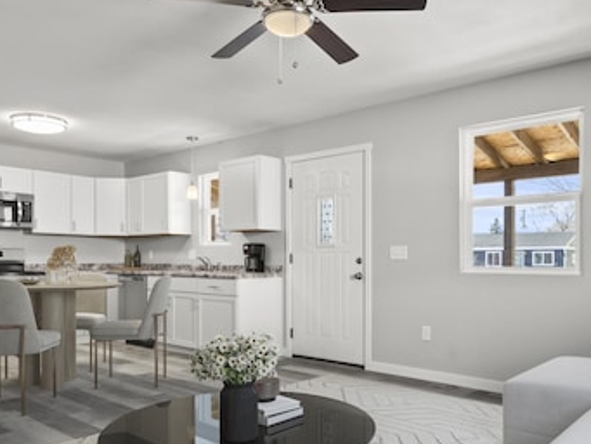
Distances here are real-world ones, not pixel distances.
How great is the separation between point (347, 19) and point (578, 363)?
2.40 m

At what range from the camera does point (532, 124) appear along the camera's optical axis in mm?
4140

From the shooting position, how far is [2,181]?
6.34 metres

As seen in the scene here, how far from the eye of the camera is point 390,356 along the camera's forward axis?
4798 mm

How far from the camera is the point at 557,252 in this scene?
13.2ft

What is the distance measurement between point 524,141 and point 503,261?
0.96m

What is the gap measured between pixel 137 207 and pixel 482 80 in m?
4.62

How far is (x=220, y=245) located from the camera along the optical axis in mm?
6511

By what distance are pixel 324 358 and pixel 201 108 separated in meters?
2.65

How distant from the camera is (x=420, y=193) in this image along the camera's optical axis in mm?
4697

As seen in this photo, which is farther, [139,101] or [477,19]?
[139,101]

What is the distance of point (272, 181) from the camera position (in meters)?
5.79

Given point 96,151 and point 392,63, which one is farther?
point 96,151

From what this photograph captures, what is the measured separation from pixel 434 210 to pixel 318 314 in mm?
1599

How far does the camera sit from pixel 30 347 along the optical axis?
12.2ft

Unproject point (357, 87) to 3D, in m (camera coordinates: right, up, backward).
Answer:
(0.50, 1.07, -4.54)

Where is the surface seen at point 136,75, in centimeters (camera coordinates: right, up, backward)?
(-121, 109, -426)

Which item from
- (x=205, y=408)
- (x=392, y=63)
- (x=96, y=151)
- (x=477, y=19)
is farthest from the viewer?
(x=96, y=151)

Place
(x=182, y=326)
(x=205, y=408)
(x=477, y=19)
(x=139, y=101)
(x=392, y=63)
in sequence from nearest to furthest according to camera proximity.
(x=205, y=408)
(x=477, y=19)
(x=392, y=63)
(x=139, y=101)
(x=182, y=326)

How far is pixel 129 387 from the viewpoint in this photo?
170 inches

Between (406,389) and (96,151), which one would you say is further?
(96,151)

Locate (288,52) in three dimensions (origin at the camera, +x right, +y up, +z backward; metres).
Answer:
(-0.05, 1.13, -3.81)

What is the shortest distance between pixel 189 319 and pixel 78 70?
287 cm
